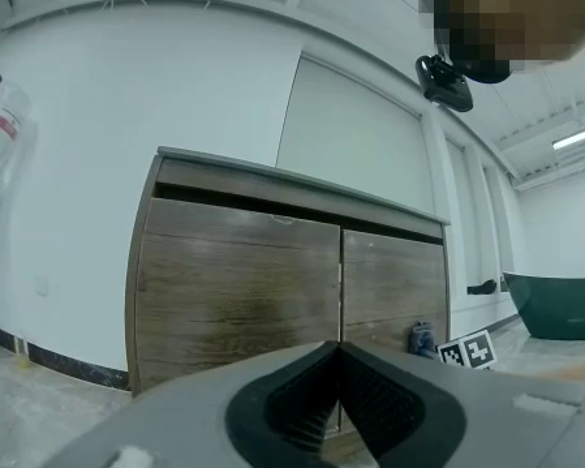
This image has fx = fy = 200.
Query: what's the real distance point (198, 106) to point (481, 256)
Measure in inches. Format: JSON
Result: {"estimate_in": 121}
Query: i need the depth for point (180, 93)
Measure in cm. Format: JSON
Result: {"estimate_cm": 94}
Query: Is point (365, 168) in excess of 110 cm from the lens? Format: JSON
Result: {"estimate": true}
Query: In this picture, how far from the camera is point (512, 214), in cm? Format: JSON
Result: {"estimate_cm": 207}
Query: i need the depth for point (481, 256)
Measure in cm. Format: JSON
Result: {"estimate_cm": 172}
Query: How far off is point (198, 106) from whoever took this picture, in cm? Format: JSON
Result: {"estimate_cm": 96}
